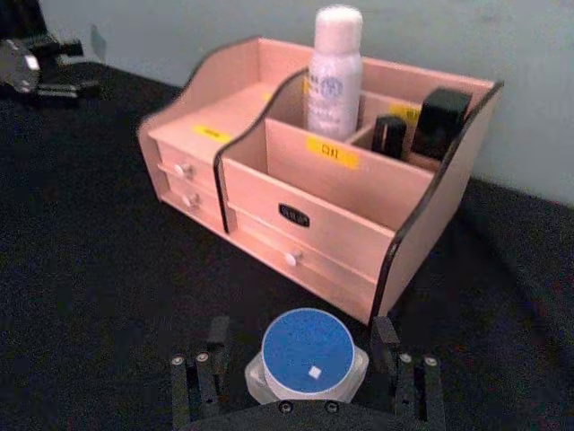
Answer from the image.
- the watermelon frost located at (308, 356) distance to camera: 0.199 meters
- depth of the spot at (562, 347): 0.253 meters
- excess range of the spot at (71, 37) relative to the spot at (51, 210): 0.438 meters
